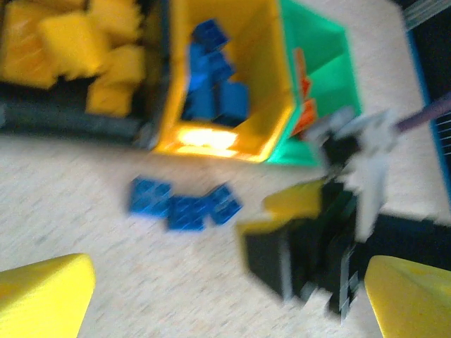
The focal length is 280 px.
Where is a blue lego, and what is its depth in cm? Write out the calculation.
Location: (151, 193)
Opposite edges: (131, 194), (169, 200)
Size in the image = √((169 − 131)² + (200 − 194)²) = 38 px
Physical size ≈ 3.3 cm
Distance from the camera = focal length × physical size / size in the image = 280 × 3.3 / 38 = 24.3 cm
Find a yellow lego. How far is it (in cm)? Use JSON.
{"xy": [75, 42], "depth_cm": 20.3}
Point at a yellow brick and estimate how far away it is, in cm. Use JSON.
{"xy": [107, 100], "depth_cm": 23.8}
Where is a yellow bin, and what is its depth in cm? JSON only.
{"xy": [251, 22], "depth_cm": 31.5}
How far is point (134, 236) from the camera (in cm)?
23.8
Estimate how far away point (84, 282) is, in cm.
8.9
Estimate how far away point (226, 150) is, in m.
0.265
